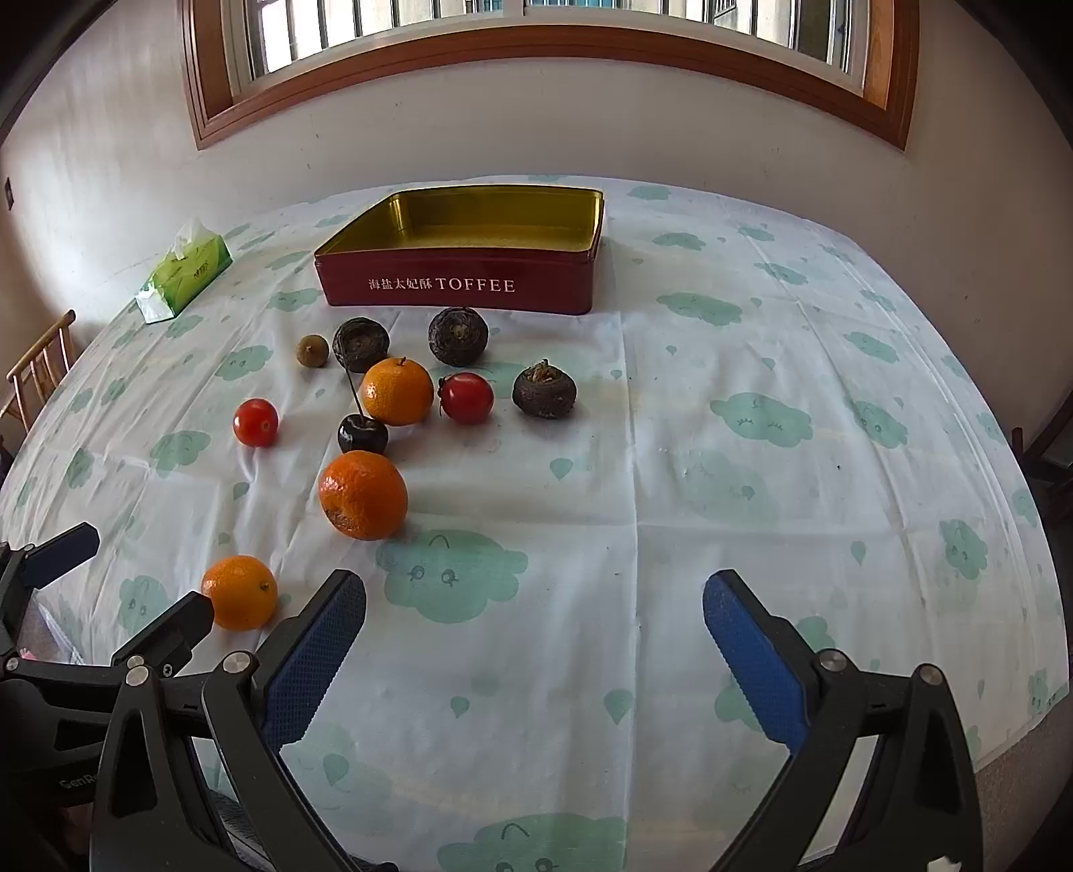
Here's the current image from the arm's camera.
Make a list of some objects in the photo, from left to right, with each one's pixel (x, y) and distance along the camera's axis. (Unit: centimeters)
1. orange fruit: [242, 590], 13.9 cm
2. red cherry tomato: [255, 421], 20.6 cm
3. small brown fruit: [312, 351], 25.0 cm
4. dark cherry: [355, 431], 19.7 cm
5. dark brown water chestnut: [359, 343], 24.6 cm
6. orange fruit: [363, 494], 16.0 cm
7. orange fruit: [394, 392], 20.2 cm
8. dark brown water chestnut: [458, 336], 24.5 cm
9. red cherry tomato: [467, 398], 21.3 cm
10. red toffee tin box: [512, 247], 36.9 cm
11. dark brown water chestnut: [543, 390], 21.6 cm

